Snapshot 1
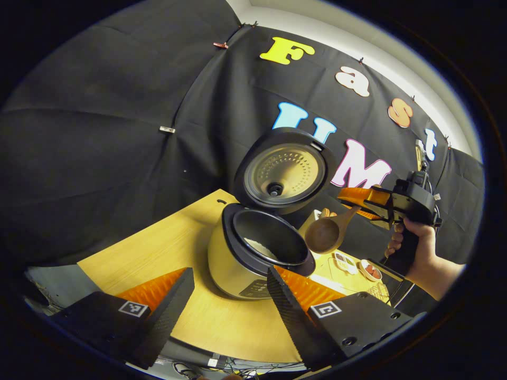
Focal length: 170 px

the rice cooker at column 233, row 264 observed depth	26.1 cm
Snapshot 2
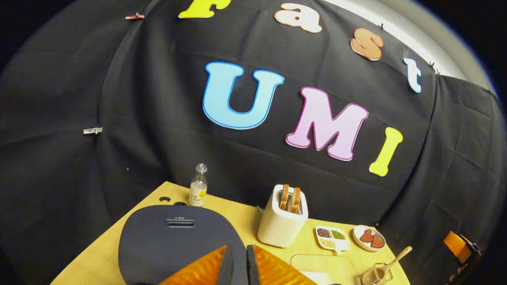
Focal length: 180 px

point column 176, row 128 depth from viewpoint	72.7 cm
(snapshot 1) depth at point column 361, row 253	90.1 cm
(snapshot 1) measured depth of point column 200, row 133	85.1 cm
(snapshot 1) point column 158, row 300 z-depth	7.2 cm
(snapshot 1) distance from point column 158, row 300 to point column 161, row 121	89.3 cm
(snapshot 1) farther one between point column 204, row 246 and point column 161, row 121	point column 161, row 121
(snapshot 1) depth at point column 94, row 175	46.7 cm
